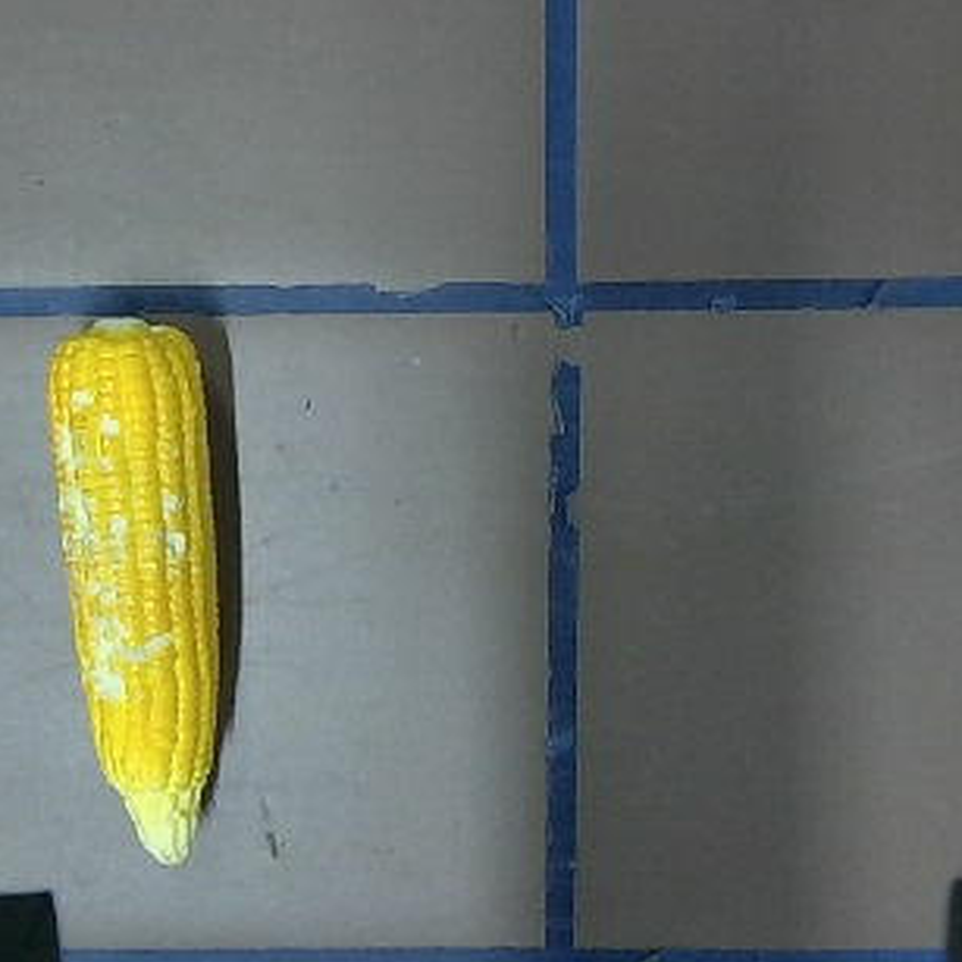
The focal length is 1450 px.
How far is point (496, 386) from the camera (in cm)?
48.8
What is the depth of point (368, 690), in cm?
50.6
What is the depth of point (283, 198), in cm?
47.9
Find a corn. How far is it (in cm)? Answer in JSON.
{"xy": [130, 440], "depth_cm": 44.1}
